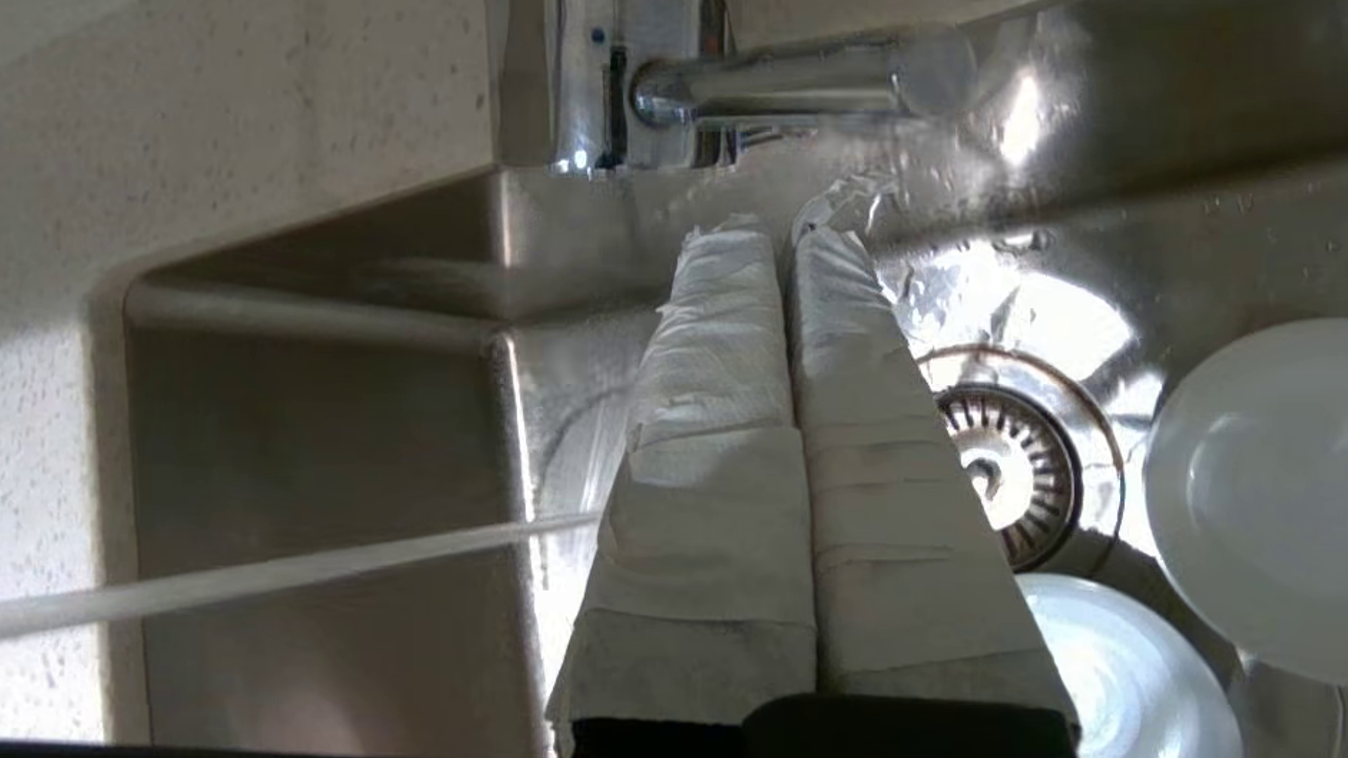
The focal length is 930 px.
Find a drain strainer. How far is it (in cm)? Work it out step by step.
Location: (1020, 463)
Opposite edges: (985, 385), (1057, 546)
Size in the image = sqrt((1057 - 985)^2 + (546 - 385)^2) = 176 px
True size ≈ 7.2 cm
Distance = focal length * true size / size in the image = 930 * 7.2 / 176 = 38.0 cm
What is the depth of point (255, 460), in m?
0.37
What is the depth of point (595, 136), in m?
0.15
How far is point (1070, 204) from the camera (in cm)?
37.4
